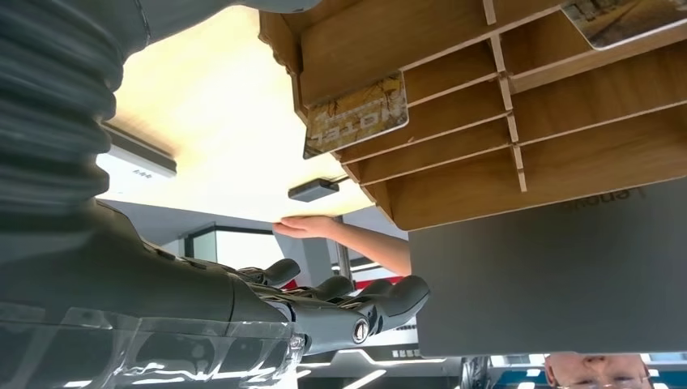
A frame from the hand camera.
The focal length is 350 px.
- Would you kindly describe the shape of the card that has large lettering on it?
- The card is a flat rectangle with rounded corners.
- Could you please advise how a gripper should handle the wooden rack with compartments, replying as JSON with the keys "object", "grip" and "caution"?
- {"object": "wooden rack with compartments", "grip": "hold it firmly by the sturdy outer panels", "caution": "avoid pulling on the thin dividers, and keep it level so that nothing slides out"}
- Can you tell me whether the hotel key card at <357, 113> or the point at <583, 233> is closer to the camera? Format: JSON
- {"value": "hotel key card at <357, 113>"}
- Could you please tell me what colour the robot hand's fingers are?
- The robot hand's fingers are dark grey, close to black.
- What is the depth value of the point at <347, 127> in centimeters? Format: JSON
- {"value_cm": 16.8}
